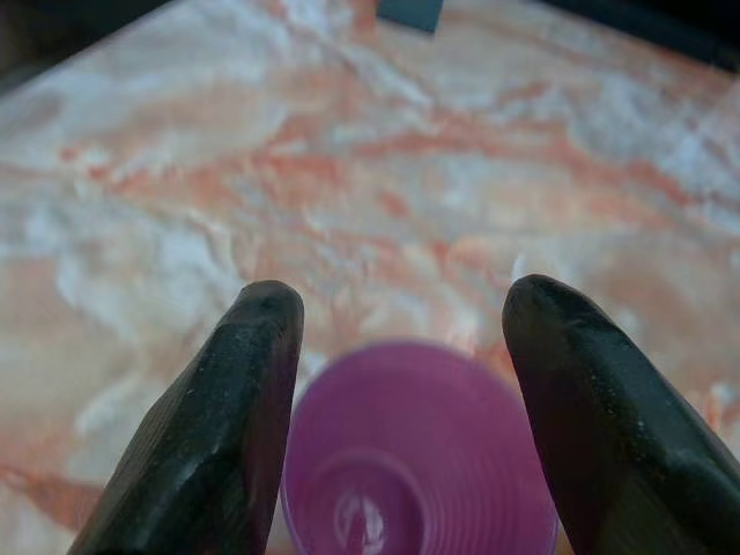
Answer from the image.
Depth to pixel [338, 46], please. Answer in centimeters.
43.3
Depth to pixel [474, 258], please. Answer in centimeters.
29.5
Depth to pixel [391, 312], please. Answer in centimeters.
25.3
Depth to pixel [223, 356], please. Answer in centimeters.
6.9
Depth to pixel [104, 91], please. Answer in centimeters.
31.9
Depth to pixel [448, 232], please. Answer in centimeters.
30.3
